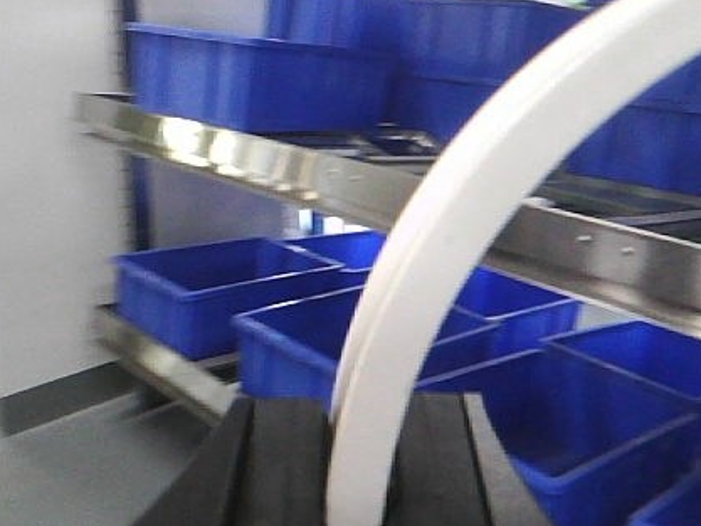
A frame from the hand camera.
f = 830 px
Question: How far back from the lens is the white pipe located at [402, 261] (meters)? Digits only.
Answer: 0.093

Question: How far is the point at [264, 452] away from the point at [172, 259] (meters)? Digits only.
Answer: 2.016

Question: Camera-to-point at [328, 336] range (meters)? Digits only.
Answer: 1.847

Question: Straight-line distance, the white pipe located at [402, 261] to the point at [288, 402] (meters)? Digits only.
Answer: 0.025

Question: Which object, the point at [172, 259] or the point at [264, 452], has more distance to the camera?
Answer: point at [172, 259]

